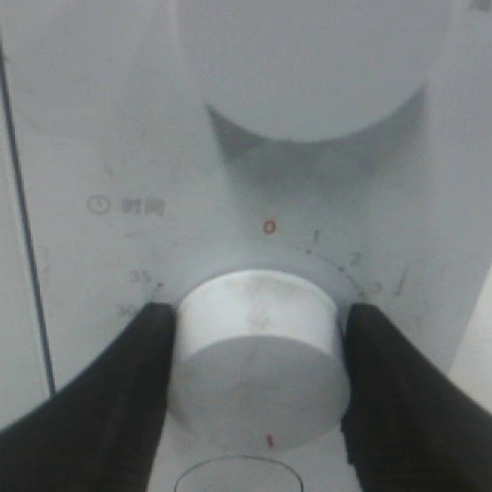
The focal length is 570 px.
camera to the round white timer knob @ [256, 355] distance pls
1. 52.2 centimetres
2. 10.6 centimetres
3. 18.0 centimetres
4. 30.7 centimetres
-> 2
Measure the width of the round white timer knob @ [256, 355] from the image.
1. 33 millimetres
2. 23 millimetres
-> 1
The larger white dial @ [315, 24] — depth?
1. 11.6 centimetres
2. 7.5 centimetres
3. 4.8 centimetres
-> 2
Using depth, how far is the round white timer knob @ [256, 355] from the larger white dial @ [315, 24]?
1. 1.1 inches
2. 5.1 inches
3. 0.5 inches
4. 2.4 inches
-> 4
